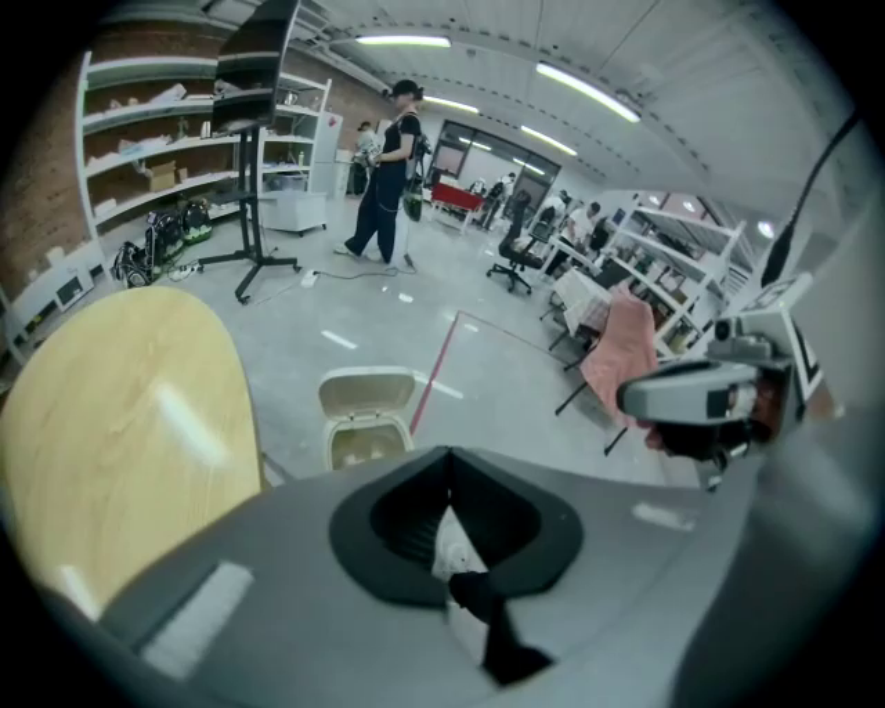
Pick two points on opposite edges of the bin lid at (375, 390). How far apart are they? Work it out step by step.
True size ≈ 18.1 cm
Edge pixels: (318, 395), (413, 387)
Apparent size = √((413 − 318)² + (395 − 387)²) = 95 px
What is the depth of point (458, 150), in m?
4.25
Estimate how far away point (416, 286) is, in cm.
180.7
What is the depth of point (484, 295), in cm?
215.9
